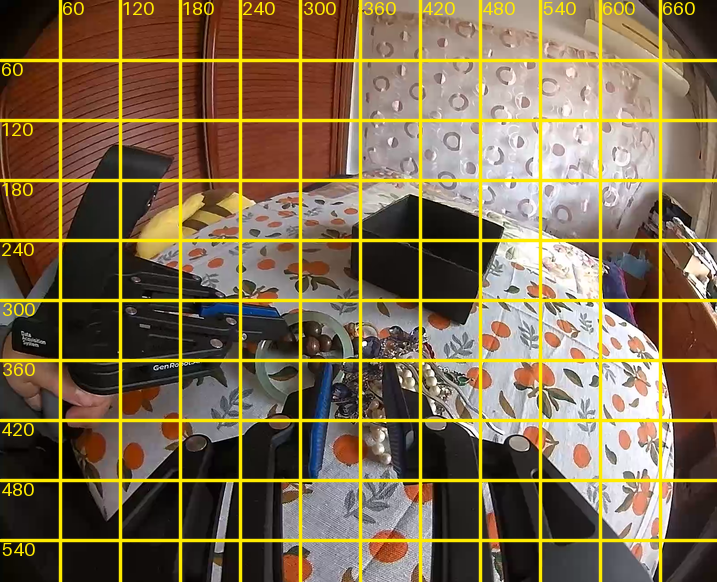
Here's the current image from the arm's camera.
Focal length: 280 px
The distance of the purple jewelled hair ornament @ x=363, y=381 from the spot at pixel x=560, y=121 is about 2.1 metres.
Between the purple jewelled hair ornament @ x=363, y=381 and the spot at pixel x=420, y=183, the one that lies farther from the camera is the spot at pixel x=420, y=183.
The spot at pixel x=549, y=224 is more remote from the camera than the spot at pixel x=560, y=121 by 0.5 metres.
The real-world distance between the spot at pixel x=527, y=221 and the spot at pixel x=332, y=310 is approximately 2.1 metres.
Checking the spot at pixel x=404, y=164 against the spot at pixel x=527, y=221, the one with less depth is the spot at pixel x=527, y=221.
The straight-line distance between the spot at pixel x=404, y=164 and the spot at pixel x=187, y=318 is 2.3 metres.
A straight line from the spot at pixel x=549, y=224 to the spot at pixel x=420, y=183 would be 1.1 metres long.
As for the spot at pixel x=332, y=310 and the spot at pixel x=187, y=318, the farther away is the spot at pixel x=332, y=310.
